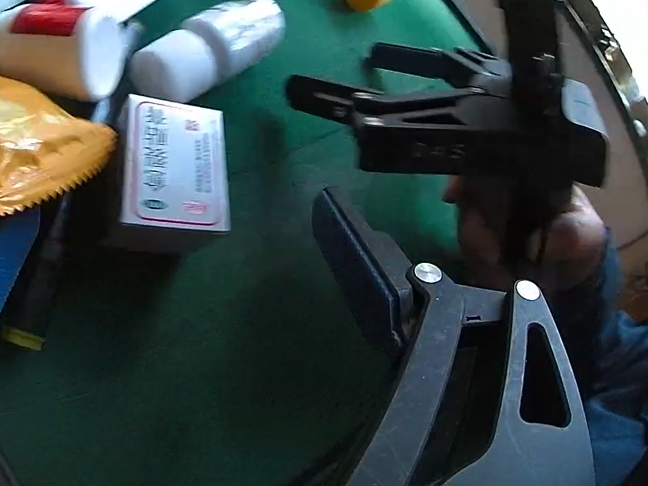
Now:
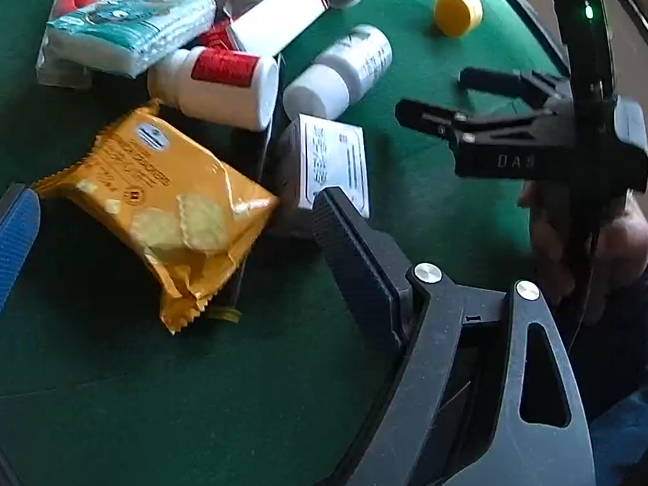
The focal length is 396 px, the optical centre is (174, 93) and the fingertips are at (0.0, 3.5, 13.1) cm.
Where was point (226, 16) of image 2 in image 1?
out of view
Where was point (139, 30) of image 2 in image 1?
out of view
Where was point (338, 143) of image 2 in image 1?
[185, 132]
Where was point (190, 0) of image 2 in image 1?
out of view
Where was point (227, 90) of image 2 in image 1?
[45, 44]
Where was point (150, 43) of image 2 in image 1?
out of view
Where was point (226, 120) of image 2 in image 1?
[45, 85]
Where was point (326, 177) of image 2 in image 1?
[164, 179]
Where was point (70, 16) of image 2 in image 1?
out of view
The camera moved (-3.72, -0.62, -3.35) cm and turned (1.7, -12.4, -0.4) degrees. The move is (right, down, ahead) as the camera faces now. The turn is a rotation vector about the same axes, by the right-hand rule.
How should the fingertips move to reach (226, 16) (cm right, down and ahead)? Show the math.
Same point in image 1: out of view, so can't triangulate
Estimated depth ≈ 21.2 cm
Right of the camera = (x - centre x) · depth / focal length = (226 - 174) · 21.2 / 396 = 2.8 cm
Down from the camera = (y - centre y) · depth / focal length = (16 - 93) · 21.2 / 396 = -4.1 cm
From the fingertips = (right, down, depth) - fingertips = (2.8, -4.1, 21.2) - (0.0, 3.5, 13.1) = (2.8, -7.6, 8.1) cm
Is that point where the fingertips would close? no
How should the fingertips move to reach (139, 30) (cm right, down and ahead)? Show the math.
Same point in image 1: out of view, so can't triangulate
Estimated depth ≈ 16.4 cm
Right of the camera = (x - centre x) · depth / focal length = (139 - 174) · 16.4 / 396 = -1.4 cm
Down from the camera = (y - centre y) · depth / focal length = (30 - 93) · 16.4 / 396 = -2.6 cm
From the fingertips = (right, down, depth) - fingertips = (-1.4, -2.6, 16.4) - (0.0, 3.5, 13.1) = (-1.4, -6.1, 3.3) cm
Is that point where the fingertips would close? no
